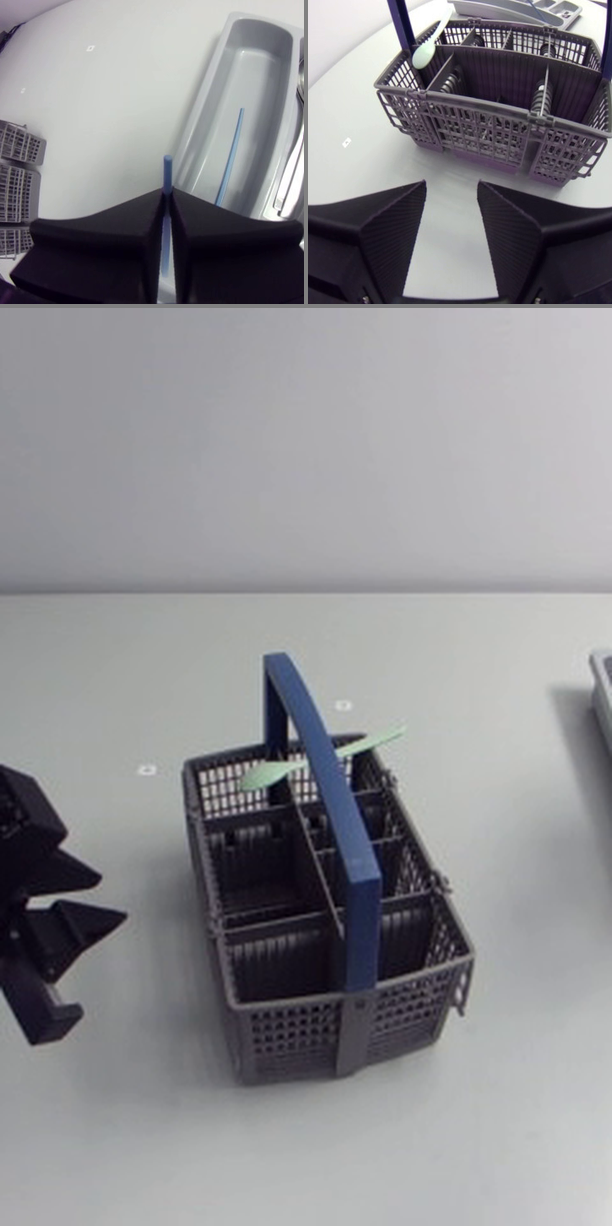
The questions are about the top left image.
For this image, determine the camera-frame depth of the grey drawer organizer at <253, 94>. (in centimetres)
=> 20.4 centimetres or so.
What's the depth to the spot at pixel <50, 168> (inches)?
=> The camera is 11.7 inches from the spot at pixel <50, 168>.
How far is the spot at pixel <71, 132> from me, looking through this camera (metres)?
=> Roughly 0.296 metres from the viewpoint.
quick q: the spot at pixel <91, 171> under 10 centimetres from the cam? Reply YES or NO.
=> NO
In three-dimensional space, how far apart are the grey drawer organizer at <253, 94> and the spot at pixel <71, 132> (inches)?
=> Just about 10.9 inches.
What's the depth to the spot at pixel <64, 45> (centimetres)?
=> Roughly 38.4 centimetres.
